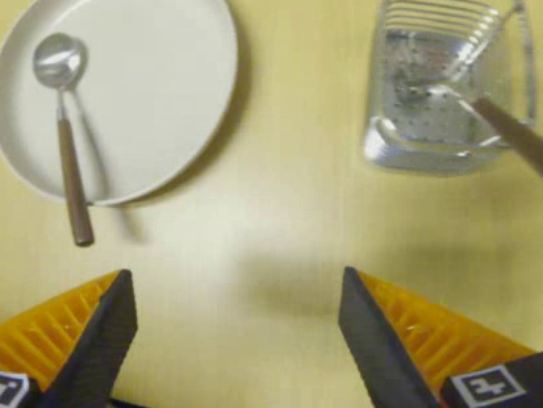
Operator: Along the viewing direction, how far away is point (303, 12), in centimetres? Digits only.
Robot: 28.3
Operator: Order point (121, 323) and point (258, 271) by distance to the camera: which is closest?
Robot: point (121, 323)
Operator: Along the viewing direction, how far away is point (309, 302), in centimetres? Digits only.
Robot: 27.0
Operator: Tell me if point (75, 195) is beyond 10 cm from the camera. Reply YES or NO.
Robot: YES.
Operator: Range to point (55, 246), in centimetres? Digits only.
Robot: 30.0
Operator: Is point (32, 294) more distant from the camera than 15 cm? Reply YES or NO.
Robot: YES.
